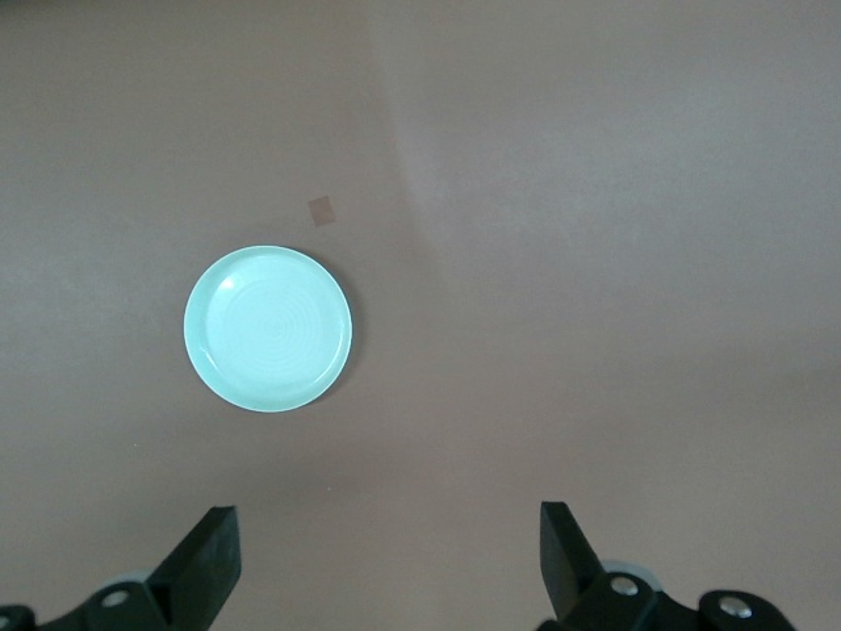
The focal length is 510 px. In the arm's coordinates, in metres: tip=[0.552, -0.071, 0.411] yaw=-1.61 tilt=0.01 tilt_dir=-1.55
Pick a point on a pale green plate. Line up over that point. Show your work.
Pale green plate: pixel (267, 316)
Going straight down, the gripper lands at: (411, 344)
Gap right in the picture ≈ -0.162 m
Gap up in the picture ≈ 0.035 m
Picture right, in the arm's axes = (cos(yaw), sin(yaw)) = (cos(-1.61), sin(-1.61)) = (-0.039, -0.999)
Picture up, in the arm's axes = (-sin(yaw), cos(yaw)) = (0.999, -0.039)
Move = gap right * picture right + gap up * picture up = -0.162 * (-0.039, -0.999) + 0.035 * (0.999, -0.039) = (0.041, 0.160) m
New position = tip + move = (0.552, -0.071) + (0.041, 0.160) = (0.593, 0.089) m
Length of the move = sqrt(0.041^2 + 0.160^2) = 0.165 m
Lined up to begin with (within 0.02 m)? 0.165 >= 0.02, so no
